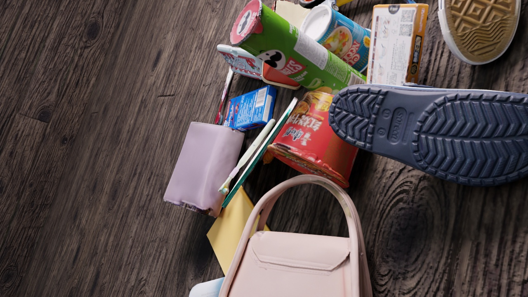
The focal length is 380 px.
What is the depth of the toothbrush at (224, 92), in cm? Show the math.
Opposite edges: (232, 70), (217, 124)
Actual size parallel to the image plane ≈ 14.7 cm
Size in the image = √((232 - 217)² + (124 - 70)²) = 56 px
Distance = focal length × actual size / size in the image = 380 × 14.7 / 56 = 99.8 cm
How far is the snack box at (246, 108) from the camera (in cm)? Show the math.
Opposite edges: (223, 123), (274, 103)
Actual size parallel to the image plane ≈ 12.6 cm
Size in the image = √((274 - 223)² + (123 - 103)²) = 55 px
Distance = focal length × actual size / size in the image = 380 × 12.6 / 55 = 87.1 cm
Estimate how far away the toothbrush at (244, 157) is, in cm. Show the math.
Opposite edges: (274, 119), (221, 193)
Actual size parallel to the image plane ≈ 19.0 cm
Size in the image = √((274 - 221)² + (193 - 119)²) = 91 px
Distance = focal length × actual size / size in the image = 380 × 19.0 / 91 = 79.3 cm
